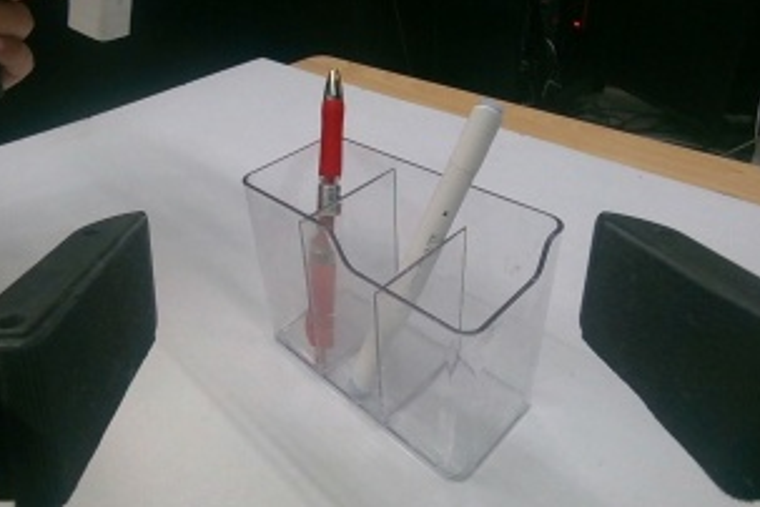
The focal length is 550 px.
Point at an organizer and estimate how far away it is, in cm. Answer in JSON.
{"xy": [427, 355], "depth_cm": 19.6}
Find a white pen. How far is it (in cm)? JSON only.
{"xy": [485, 114], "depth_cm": 21.2}
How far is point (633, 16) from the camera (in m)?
1.814
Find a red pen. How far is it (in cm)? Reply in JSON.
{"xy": [332, 146], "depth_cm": 27.0}
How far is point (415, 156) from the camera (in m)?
0.473
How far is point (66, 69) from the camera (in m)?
1.027
